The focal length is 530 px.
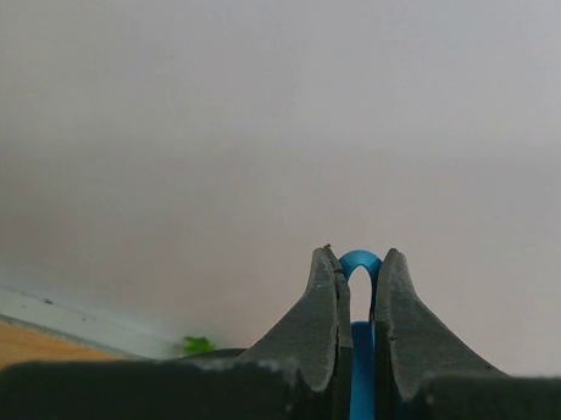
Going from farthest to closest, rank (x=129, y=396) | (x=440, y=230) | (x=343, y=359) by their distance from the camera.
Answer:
(x=440, y=230) → (x=343, y=359) → (x=129, y=396)

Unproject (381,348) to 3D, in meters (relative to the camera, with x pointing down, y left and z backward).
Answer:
(0.022, -0.016, -0.081)

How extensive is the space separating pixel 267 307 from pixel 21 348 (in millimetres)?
196

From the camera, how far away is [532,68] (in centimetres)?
26.9

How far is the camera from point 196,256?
1.418ft

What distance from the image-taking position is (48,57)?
0.926 ft

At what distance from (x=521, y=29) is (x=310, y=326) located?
229mm

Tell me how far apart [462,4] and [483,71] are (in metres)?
0.044

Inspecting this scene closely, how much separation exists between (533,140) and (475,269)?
0.154m

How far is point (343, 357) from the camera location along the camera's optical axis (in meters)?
0.078

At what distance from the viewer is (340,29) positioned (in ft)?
0.845

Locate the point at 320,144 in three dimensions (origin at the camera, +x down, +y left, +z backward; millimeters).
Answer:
(-40, -25, -322)

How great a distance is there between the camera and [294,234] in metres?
0.400

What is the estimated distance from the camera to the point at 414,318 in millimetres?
93

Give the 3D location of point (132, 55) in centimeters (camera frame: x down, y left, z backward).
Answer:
(-7.8, 7.3, -27.8)

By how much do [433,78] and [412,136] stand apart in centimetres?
4.4

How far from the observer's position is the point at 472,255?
0.414 m

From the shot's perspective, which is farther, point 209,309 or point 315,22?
point 209,309

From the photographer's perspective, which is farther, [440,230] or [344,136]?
[440,230]

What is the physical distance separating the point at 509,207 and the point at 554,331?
25.3cm

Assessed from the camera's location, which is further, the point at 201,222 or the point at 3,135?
the point at 201,222

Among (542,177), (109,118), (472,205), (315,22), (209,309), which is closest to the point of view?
(315,22)

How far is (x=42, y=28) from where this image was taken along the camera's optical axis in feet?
0.883
